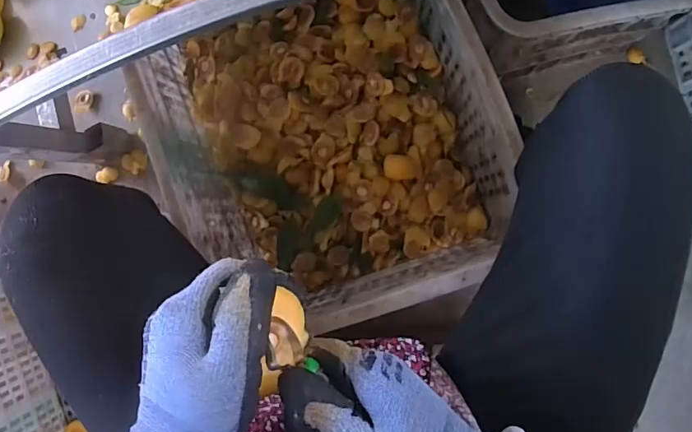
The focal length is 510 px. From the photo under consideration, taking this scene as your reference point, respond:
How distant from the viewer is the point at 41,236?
1.110ft

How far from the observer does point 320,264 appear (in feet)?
2.30

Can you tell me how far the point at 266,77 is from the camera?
0.67 metres

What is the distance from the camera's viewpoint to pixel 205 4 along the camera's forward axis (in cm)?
31.8

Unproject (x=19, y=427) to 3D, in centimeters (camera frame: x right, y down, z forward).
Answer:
(-54.1, 35.2, 66.8)

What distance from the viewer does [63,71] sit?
0.33 meters

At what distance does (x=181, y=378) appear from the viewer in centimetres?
22.0

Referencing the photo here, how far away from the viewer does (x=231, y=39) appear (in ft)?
2.17

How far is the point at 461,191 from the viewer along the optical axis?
0.69 meters

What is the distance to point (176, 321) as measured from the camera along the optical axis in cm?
23.7

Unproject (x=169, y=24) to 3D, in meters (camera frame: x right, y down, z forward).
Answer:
(-0.113, -0.137, 0.320)
